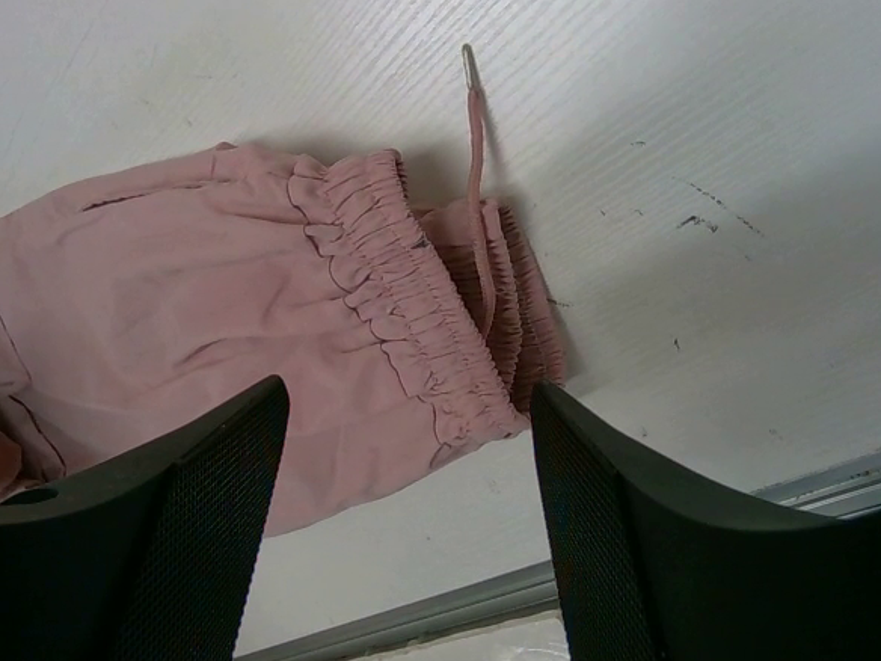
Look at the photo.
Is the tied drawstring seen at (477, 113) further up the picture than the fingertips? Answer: Yes.
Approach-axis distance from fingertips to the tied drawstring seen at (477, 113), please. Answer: 0.144 metres.
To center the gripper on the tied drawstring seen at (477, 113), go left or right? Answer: Right.
